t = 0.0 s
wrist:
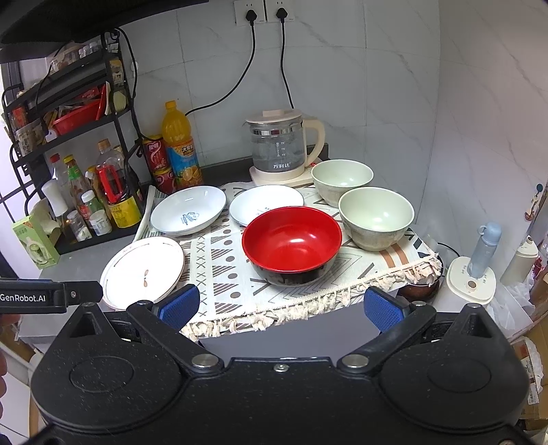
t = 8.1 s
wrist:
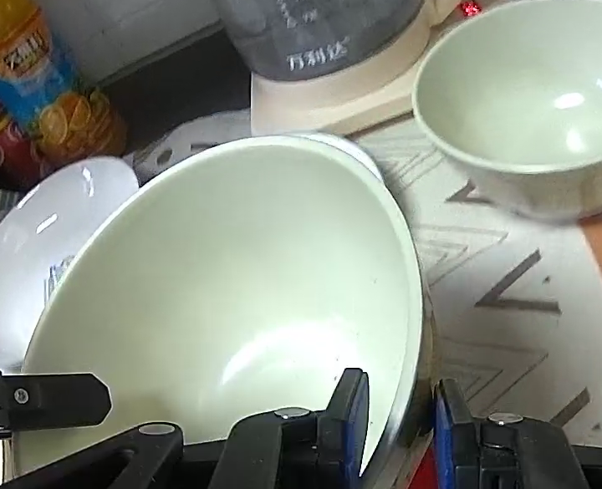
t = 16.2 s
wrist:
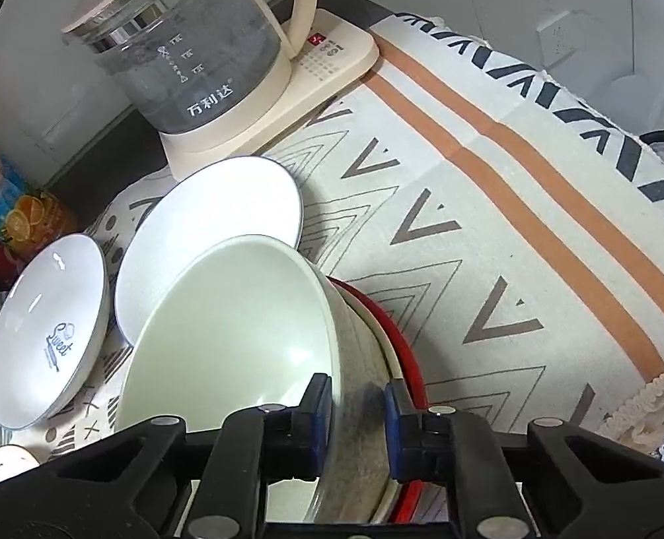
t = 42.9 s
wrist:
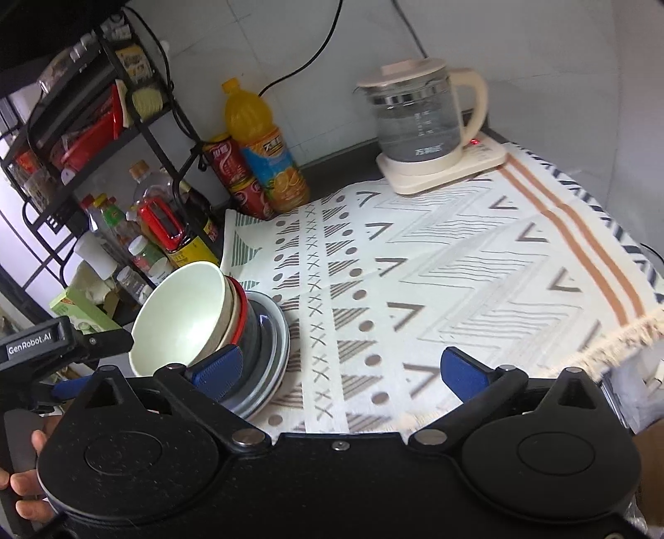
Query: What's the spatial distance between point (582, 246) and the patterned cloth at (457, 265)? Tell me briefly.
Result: Approximately 17.6 centimetres.
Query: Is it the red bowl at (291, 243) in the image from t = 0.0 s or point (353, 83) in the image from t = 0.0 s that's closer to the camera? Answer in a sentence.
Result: It's the red bowl at (291, 243) in the image from t = 0.0 s.
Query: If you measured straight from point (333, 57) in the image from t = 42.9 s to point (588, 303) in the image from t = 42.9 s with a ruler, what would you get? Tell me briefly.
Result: Around 55.0 centimetres.
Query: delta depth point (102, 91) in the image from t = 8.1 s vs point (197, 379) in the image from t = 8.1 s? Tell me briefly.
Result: 36.9 centimetres, approximately.
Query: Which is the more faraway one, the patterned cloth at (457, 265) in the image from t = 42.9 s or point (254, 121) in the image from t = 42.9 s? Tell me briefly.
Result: Farther: point (254, 121) in the image from t = 42.9 s
